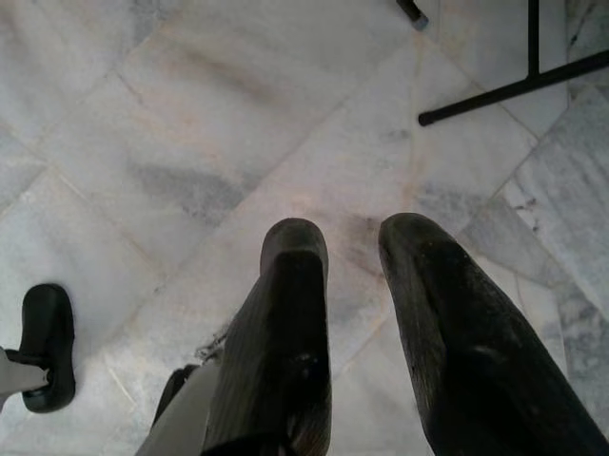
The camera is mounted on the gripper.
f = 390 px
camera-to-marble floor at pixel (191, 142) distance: 670 mm
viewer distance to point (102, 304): 635 mm
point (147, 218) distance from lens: 652 mm
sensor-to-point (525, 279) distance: 706 mm
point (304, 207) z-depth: 675 mm
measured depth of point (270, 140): 681 mm
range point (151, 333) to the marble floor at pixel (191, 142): 333 mm
